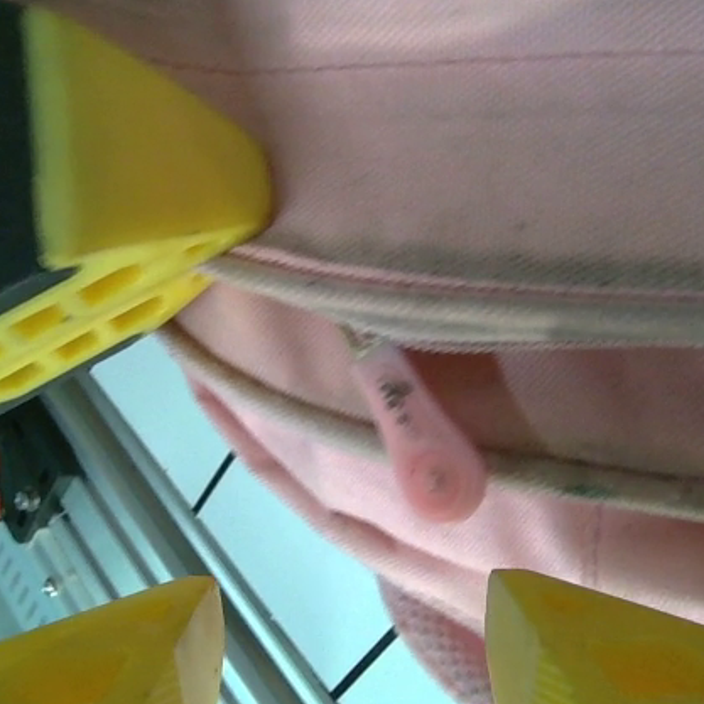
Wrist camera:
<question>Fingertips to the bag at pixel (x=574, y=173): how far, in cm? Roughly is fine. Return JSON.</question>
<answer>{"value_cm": 7}</answer>
